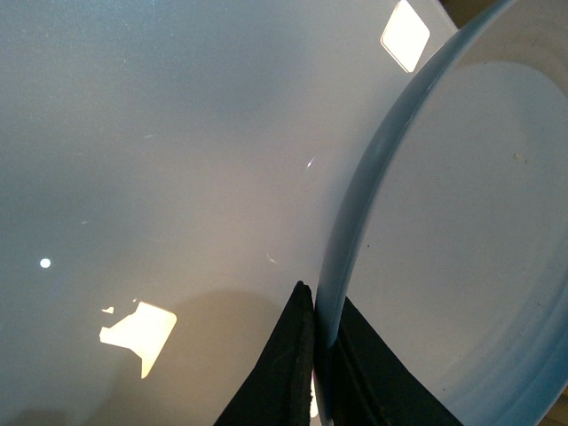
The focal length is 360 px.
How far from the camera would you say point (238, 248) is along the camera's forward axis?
40.8cm

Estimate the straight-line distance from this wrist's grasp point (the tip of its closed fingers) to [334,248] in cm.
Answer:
2.1

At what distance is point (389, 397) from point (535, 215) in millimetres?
146

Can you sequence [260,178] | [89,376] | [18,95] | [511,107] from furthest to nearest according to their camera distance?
[260,178] → [89,376] → [18,95] → [511,107]

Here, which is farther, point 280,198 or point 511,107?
point 280,198

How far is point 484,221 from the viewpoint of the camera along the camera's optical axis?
0.483ft

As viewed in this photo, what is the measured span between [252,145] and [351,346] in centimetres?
35.3

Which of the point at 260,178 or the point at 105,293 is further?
the point at 260,178

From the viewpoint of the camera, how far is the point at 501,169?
143mm

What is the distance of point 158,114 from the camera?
1.144 feet

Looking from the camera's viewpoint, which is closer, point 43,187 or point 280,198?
point 43,187

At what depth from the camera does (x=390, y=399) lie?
62mm

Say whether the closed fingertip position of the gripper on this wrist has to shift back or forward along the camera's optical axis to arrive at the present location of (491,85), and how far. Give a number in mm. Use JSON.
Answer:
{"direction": "forward", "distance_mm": 23}

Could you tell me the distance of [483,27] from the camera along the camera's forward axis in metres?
0.083

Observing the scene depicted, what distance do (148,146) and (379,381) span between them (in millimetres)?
334

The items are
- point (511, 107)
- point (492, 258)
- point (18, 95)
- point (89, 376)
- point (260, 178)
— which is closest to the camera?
point (511, 107)

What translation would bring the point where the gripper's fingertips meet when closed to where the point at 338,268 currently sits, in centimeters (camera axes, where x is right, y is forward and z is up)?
(0.4, -1.8, 0.9)

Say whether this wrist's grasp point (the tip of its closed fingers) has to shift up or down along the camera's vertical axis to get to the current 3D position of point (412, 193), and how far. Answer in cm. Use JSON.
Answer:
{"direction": "up", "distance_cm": 3.0}

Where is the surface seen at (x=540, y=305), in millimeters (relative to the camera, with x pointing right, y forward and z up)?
(138, 189, -47)

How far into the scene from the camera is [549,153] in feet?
0.502

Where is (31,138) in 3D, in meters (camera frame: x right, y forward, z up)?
(-0.212, 0.295, 0.066)

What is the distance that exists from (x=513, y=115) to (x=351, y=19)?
1.283ft

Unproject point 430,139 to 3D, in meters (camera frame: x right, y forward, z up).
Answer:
(0.049, 0.118, 0.026)

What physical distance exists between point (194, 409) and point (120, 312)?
0.145m

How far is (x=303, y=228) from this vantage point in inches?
17.78

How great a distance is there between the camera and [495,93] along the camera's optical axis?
0.418 feet
